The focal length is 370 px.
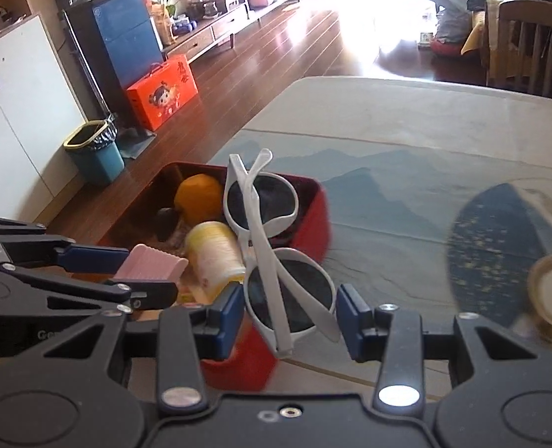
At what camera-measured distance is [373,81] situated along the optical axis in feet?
1.800

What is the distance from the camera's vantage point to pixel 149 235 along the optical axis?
37.9 centimetres

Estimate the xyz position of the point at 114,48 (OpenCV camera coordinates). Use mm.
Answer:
(-937, -987, 1801)

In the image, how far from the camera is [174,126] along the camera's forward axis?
84.19 inches

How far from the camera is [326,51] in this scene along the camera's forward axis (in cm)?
260.2

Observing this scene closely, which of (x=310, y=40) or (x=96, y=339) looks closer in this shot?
(x=96, y=339)

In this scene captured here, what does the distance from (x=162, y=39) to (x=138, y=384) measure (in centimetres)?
248.4

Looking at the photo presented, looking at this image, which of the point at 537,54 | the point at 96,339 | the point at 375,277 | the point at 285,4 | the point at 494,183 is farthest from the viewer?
the point at 285,4

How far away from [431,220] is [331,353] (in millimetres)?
163

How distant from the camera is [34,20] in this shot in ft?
4.311

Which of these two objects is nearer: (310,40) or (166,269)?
(166,269)

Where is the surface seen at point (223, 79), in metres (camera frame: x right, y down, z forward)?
(-0.385, -1.042, 2.510)

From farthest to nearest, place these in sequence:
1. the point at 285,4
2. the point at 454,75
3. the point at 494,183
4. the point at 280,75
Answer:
the point at 285,4 > the point at 280,75 > the point at 454,75 > the point at 494,183

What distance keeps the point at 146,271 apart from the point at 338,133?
0.322 meters

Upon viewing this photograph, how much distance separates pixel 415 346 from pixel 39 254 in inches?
8.48

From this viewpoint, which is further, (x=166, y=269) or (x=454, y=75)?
(x=454, y=75)

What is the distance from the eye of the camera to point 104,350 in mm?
72

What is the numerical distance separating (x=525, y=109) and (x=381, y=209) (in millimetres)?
306

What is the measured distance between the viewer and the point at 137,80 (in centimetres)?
203.2

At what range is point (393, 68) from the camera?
87.27 inches

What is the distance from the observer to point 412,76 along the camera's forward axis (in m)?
2.086

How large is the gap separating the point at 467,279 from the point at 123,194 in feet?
5.687

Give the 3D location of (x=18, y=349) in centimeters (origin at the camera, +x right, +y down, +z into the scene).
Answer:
(-10.1, 5.0, 11.2)
